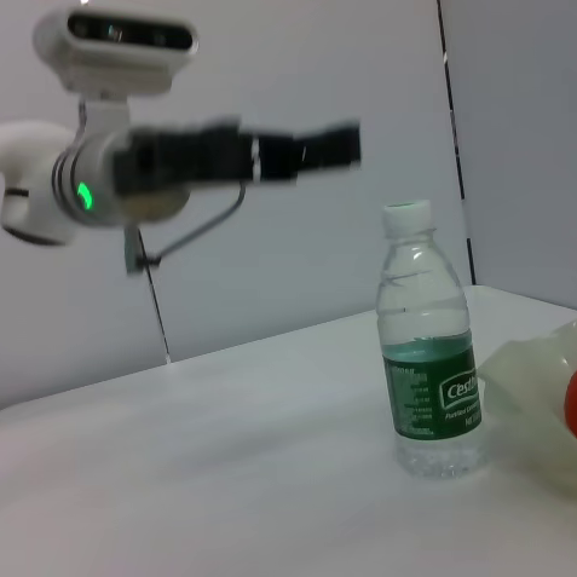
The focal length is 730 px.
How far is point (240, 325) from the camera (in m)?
0.895
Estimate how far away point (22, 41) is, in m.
0.764
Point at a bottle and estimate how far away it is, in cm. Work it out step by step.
Pixel: (423, 322)
Edges: (407, 204), (445, 476)
Span in pixels = sqrt((445 - 407)^2 + (476 - 204)^2) = 275 px
Real span: about 17.6 cm
Distance = focal length * real span / span in pixels = 730 * 17.6 / 275 = 46.7 cm
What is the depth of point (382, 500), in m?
0.465
